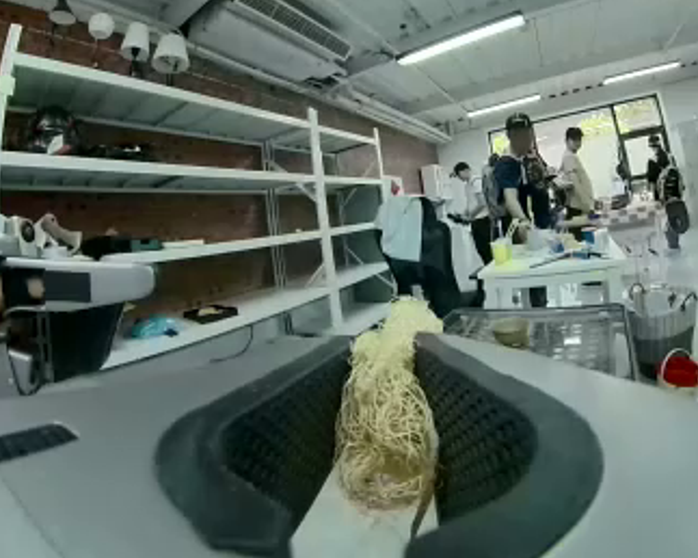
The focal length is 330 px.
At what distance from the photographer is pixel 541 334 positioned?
931mm

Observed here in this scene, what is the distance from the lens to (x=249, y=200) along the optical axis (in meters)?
2.681

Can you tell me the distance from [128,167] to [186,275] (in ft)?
3.454

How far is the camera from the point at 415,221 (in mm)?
1781

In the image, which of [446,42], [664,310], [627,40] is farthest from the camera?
[627,40]

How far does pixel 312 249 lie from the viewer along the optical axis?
325.7cm

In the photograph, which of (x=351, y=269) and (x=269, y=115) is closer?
(x=269, y=115)

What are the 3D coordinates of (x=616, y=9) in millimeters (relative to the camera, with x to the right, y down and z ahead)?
(2814, -2580, 1906)

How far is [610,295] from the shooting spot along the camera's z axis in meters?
1.049

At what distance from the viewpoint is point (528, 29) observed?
246.0 centimetres

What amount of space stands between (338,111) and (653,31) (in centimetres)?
428.8

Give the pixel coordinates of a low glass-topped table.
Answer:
[554, 329]

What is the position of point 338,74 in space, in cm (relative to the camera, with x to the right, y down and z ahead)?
(-16.0, -214.1, 300.2)

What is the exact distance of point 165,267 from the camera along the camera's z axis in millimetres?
2177

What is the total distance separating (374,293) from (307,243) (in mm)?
885

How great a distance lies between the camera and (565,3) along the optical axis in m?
1.731

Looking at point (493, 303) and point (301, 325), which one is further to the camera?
point (301, 325)

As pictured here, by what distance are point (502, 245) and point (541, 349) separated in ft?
2.114
